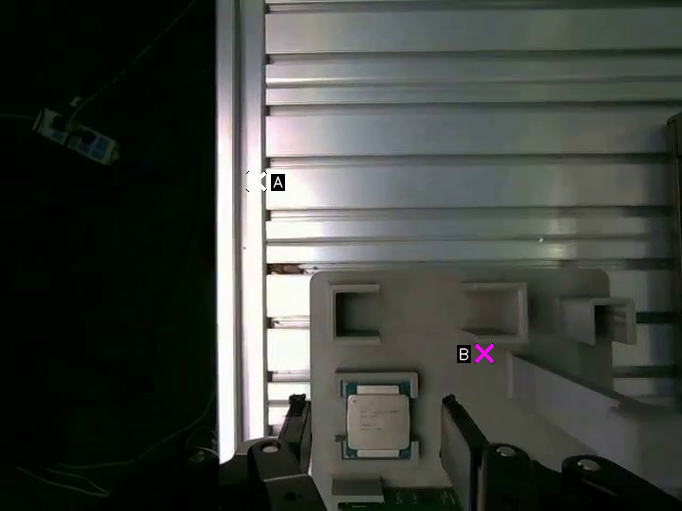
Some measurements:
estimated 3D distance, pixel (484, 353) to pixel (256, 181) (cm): 20.9
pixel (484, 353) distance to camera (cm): 30.3
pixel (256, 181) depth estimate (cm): 31.5
